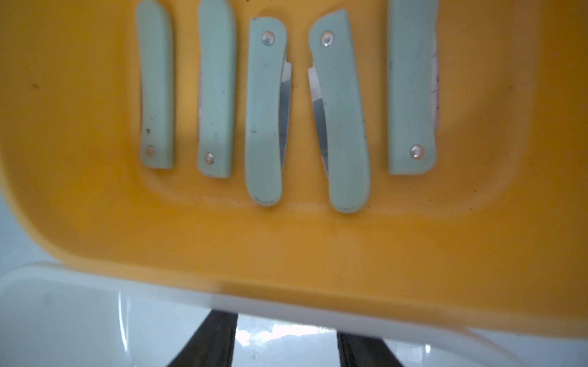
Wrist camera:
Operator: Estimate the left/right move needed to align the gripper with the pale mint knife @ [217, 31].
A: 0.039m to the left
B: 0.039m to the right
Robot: A
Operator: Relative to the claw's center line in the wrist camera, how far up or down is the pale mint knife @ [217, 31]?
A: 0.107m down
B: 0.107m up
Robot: B
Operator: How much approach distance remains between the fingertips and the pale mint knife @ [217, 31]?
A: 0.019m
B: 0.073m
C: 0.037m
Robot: B
